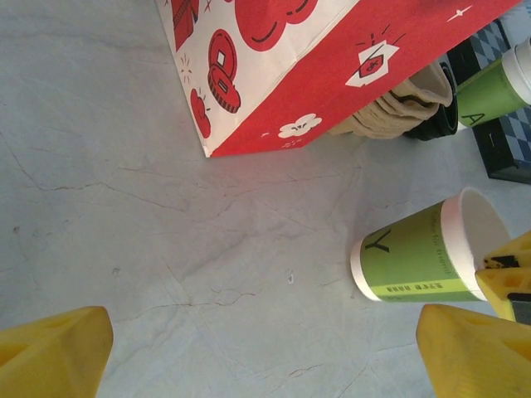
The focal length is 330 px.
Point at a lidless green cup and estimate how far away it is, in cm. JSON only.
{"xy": [425, 257], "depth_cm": 23.5}
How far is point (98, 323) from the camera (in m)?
0.09
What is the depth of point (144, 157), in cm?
24.2
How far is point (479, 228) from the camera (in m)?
0.26
